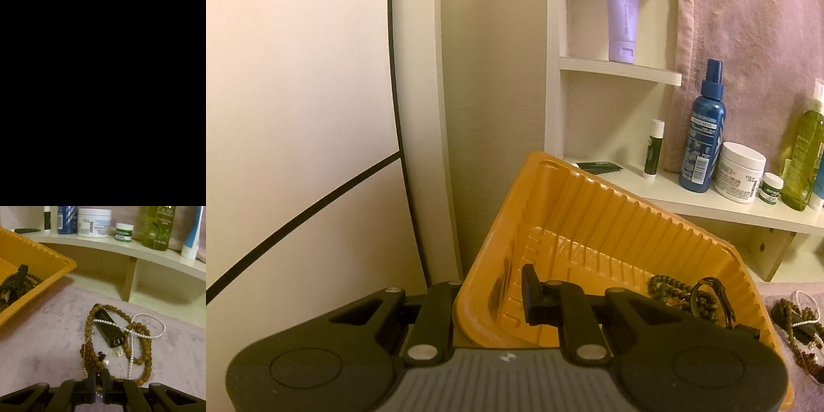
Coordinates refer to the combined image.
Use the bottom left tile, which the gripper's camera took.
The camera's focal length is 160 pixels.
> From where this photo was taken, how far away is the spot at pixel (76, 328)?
9.0 in.
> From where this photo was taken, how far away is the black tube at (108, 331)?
8.3 in.
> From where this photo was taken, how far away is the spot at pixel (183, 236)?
10.5 in.
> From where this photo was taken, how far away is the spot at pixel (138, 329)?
9.1 in.
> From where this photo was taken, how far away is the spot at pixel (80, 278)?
14.6 in.
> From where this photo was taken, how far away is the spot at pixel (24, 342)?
7.8 in.
